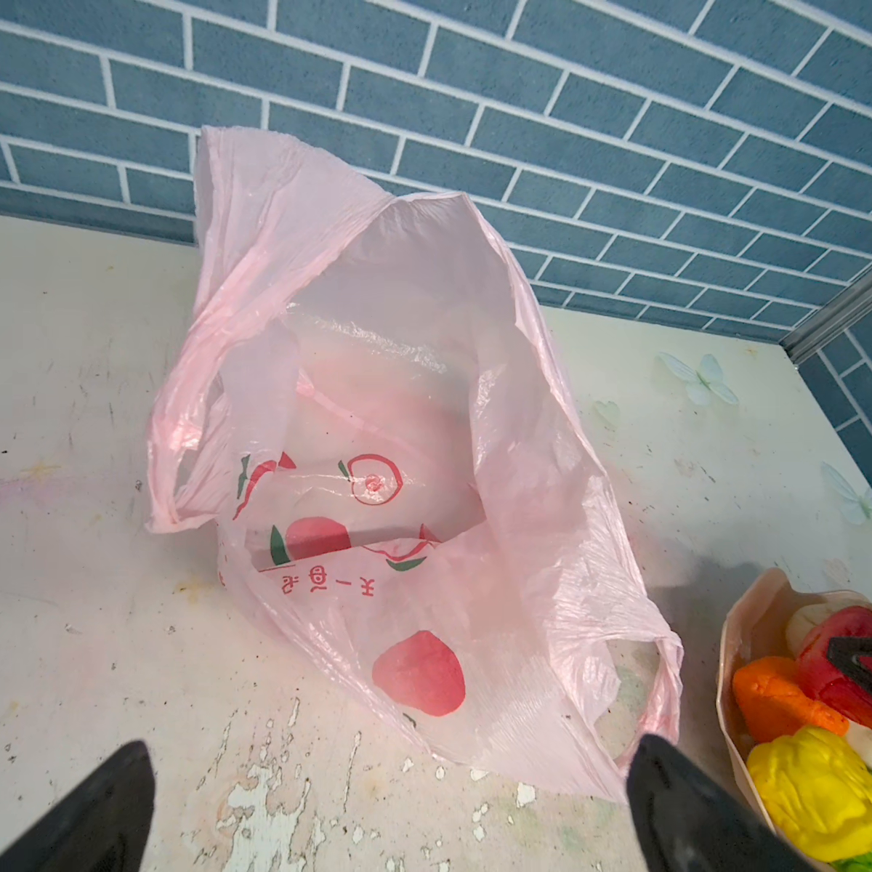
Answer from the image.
> Does the TCP fall short of the plastic bag @ (366, 428) after 50 centimeters along its heading? (yes/no)
no
> How far does the plastic bag @ (366, 428) sit to either side of the jaws? Report lengths in cm.
left 1.7
